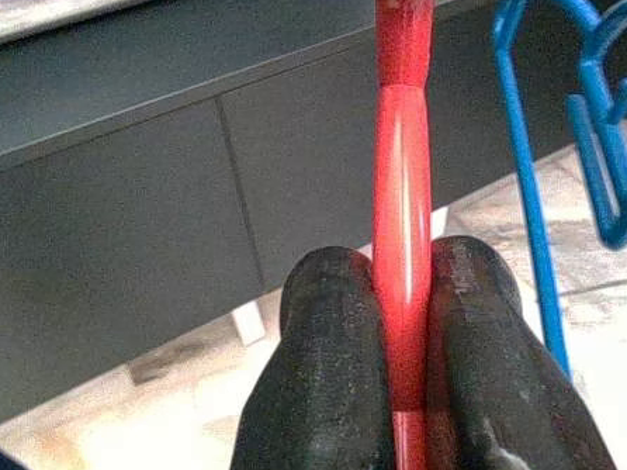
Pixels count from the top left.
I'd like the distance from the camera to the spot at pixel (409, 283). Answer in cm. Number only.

8.5

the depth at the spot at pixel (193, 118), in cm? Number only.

55.1

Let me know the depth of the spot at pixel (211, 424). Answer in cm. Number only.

90.3

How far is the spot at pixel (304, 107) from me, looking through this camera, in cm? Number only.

60.5

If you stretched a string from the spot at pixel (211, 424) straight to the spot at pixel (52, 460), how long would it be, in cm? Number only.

23.7

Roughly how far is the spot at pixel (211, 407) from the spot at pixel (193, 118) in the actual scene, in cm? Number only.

53.1

